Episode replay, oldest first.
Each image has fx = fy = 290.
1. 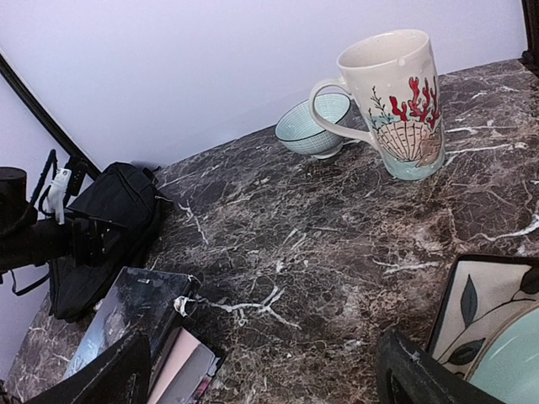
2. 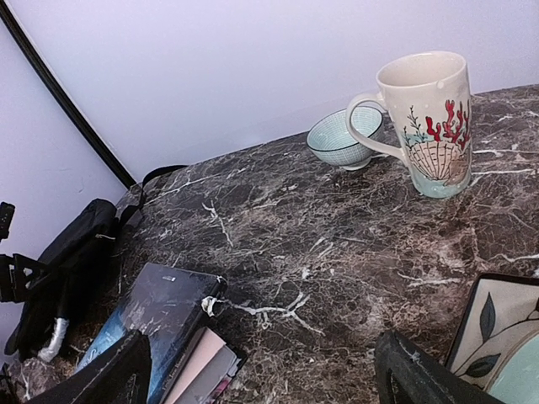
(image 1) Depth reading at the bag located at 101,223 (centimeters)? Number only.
34.4
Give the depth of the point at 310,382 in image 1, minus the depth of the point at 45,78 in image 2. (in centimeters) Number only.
-48.6
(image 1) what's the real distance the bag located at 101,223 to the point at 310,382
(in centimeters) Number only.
31.4
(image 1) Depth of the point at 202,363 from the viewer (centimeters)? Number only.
23.3
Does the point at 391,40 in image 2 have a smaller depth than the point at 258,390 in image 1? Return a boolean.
false
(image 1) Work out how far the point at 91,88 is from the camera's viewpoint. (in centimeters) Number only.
62.6
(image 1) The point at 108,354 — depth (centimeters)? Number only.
7.1
